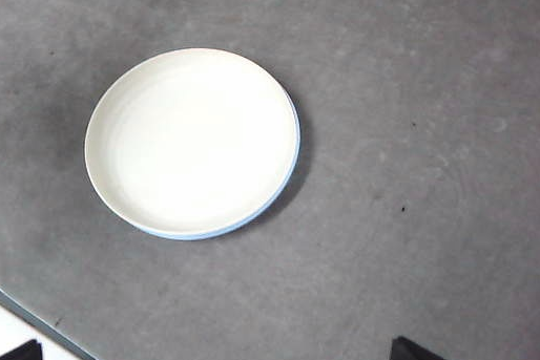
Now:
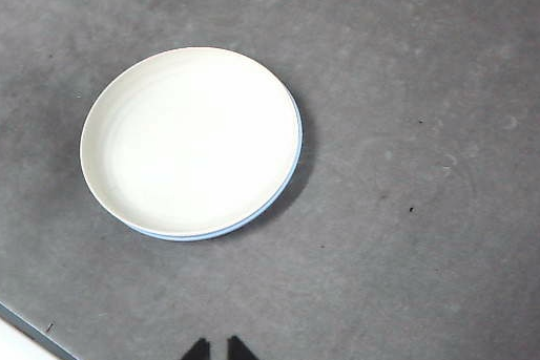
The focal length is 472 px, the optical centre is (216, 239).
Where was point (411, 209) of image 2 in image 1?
[403, 209]
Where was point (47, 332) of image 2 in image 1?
[56, 325]
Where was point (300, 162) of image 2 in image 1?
[298, 162]
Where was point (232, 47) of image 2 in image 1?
[232, 47]
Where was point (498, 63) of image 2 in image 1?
[489, 66]
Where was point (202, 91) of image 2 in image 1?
[202, 91]
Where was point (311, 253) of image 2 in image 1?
[308, 251]
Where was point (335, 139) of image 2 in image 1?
[331, 139]
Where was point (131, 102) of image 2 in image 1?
[133, 101]
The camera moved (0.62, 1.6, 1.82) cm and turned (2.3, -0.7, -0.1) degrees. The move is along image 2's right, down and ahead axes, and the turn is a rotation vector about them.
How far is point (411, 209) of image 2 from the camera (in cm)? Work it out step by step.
Match in image 1: (403, 209)
Lens distortion: small
Corrected for the turn = (403, 209) rotated by (-2.3, 0.7, 0.1) degrees = (409, 228)
Parallax in y = 228 - 209 = 19 px
Pixels from centre = 228 - 239 = -11 px
Depth = (focal length · move down - pixels from centre · move ahead) / parallax = (472 · 1.6 - (-11) · 1.82) / 19 = (755.2 - (-20.02)) / 19 = 775.22 / 19 = 40.8 cm
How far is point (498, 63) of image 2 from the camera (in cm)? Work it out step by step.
Match in image 1: (489, 66)
Lens distortion: small
Corrected for the turn = (489, 66) rotated by (-2.3, 0.7, 0.1) degrees = (493, 87)
Parallax in y = 87 - 63 = 24 px
Pixels from centre = 87 - 239 = -152 px
Depth = (focal length · move down - pixels from centre · move ahead) / parallax = (472 · 1.6 - (-152) · 1.82) / 24 = (755.2 - (-276.64)) / 24 = 1031.84 / 24 = 43.0 cm
